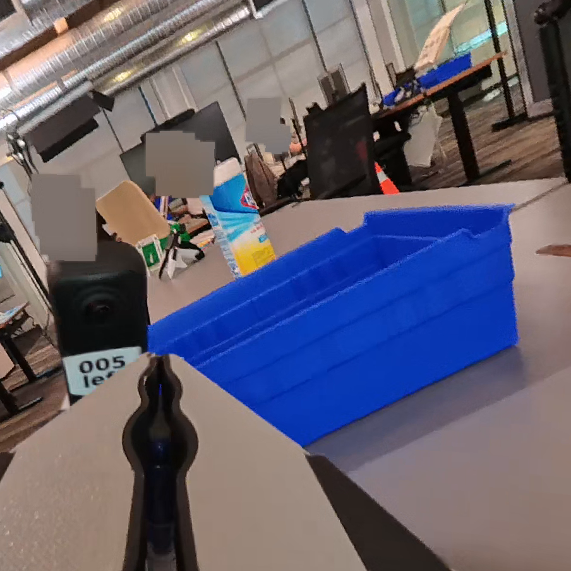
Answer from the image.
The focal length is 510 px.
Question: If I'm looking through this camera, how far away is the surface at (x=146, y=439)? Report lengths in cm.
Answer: About 10.5 centimeters from the camera.

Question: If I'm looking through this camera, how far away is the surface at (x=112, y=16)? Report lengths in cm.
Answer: About 550.9 centimeters from the camera.

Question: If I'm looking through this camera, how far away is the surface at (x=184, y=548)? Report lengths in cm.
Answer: About 6.8 centimeters from the camera.

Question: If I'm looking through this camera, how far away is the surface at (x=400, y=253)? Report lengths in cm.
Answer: About 55.3 centimeters from the camera.

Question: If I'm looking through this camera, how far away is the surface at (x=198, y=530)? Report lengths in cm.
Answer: About 7.2 centimeters from the camera.

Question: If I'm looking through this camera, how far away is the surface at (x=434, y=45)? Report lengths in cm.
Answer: About 502.4 centimeters from the camera.

